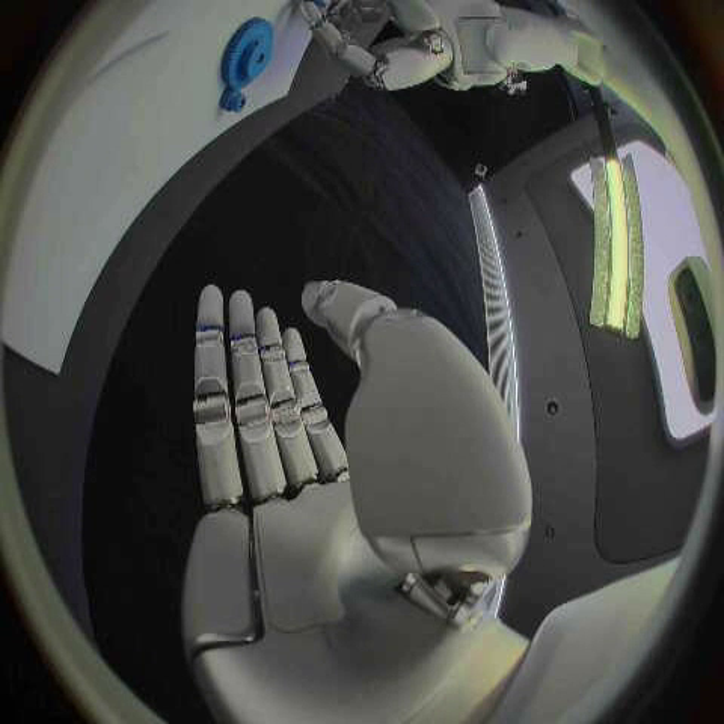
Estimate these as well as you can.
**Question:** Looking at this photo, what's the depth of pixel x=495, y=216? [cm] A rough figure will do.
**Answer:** 206 centimetres

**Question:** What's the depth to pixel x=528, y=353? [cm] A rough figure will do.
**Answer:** 150 centimetres

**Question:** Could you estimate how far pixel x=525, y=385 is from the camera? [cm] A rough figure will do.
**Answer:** 147 centimetres

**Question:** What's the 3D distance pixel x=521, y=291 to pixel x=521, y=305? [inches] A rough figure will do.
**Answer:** 5 inches

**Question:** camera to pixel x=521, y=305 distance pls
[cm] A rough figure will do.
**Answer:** 164 centimetres

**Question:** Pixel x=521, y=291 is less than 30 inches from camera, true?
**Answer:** no

